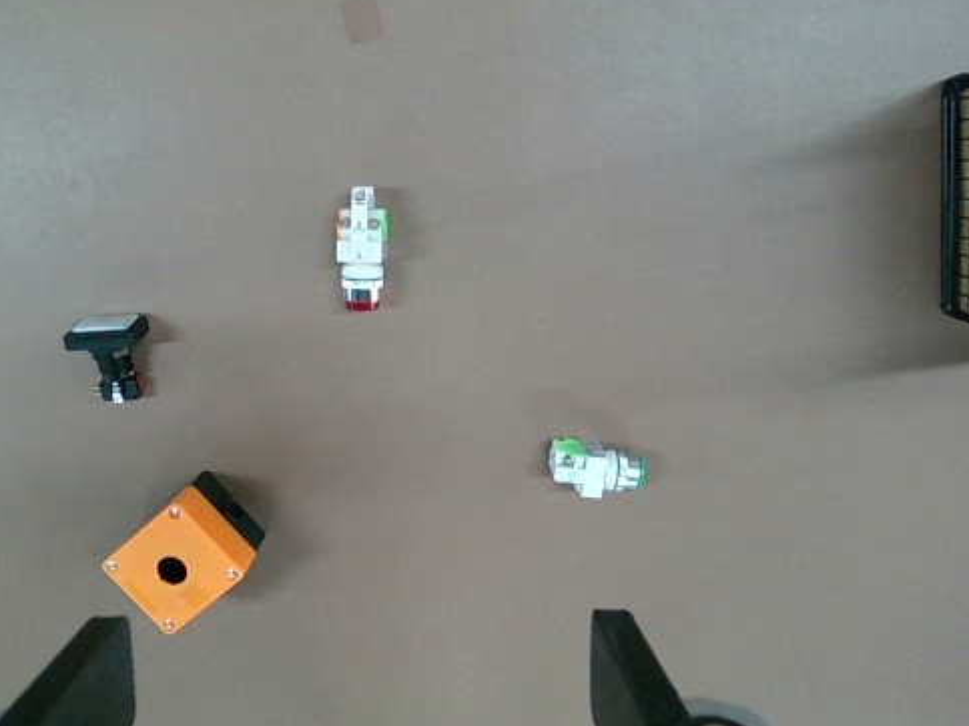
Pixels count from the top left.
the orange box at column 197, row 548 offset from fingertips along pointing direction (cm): 36.4
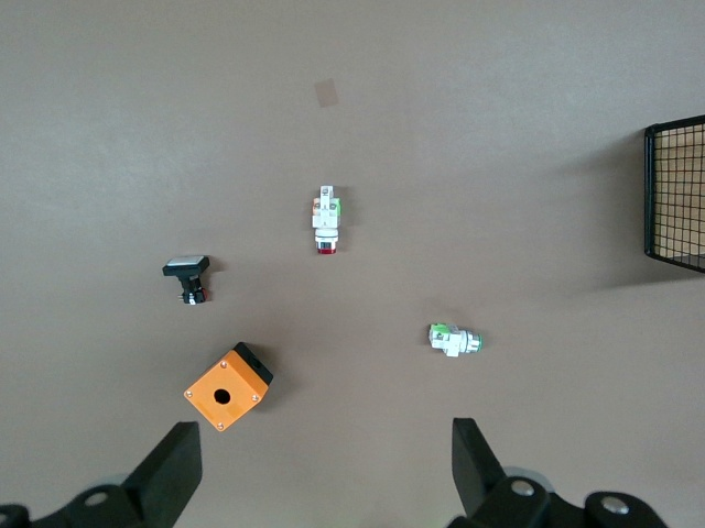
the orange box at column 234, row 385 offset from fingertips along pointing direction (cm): 36.4
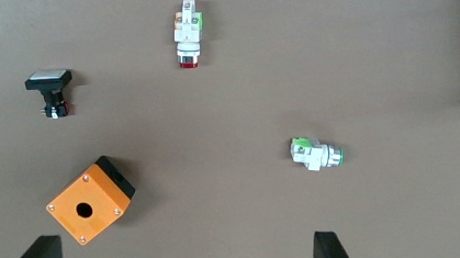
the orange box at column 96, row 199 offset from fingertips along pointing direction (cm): 36.5
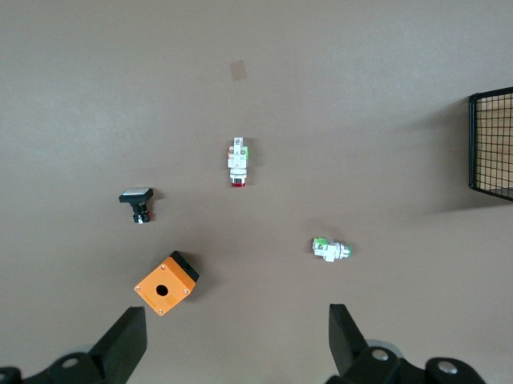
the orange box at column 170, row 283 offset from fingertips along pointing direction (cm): 36.5
